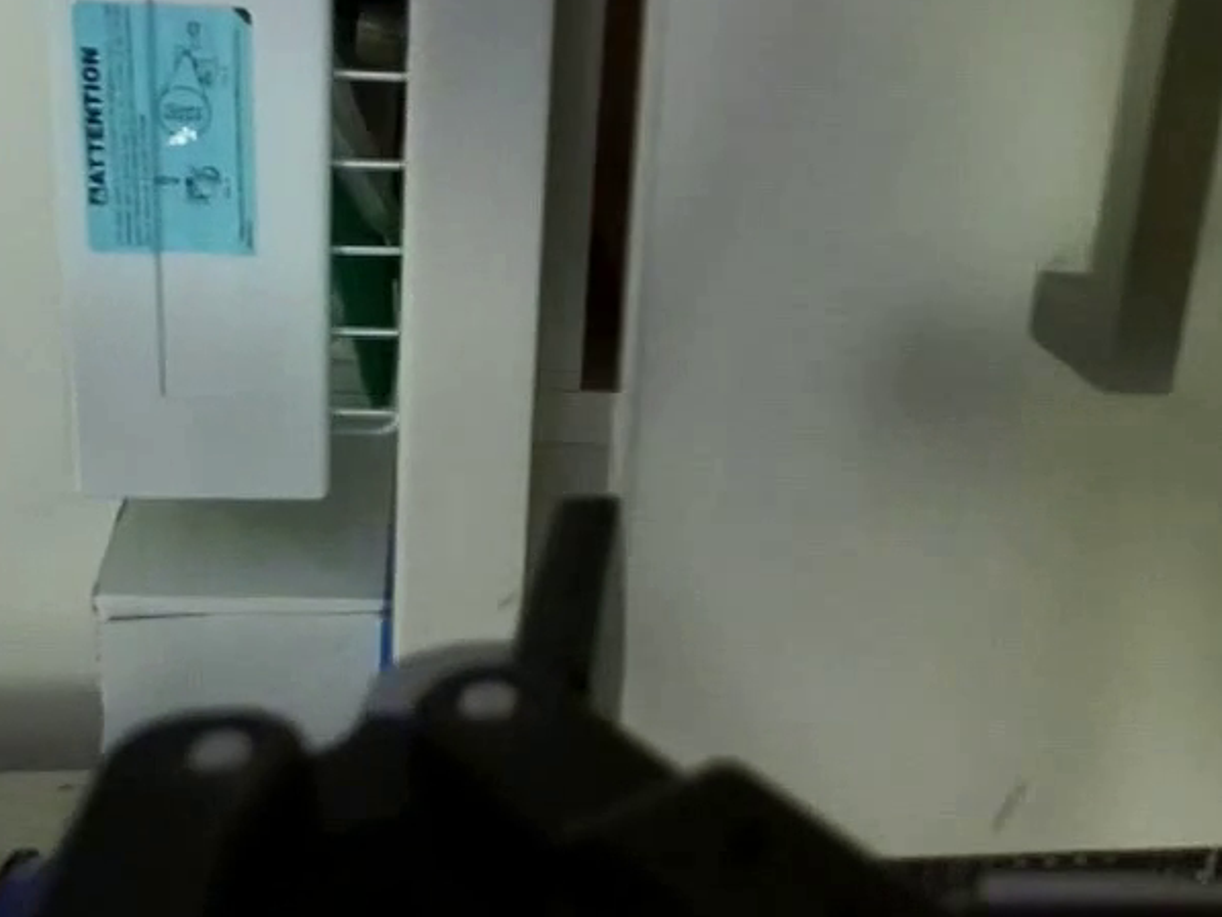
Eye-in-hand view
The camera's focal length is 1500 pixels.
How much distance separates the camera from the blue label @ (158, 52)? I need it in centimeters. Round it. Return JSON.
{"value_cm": 55}
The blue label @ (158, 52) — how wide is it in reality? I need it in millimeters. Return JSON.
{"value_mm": 61}
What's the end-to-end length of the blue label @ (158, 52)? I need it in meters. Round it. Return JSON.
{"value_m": 0.09}
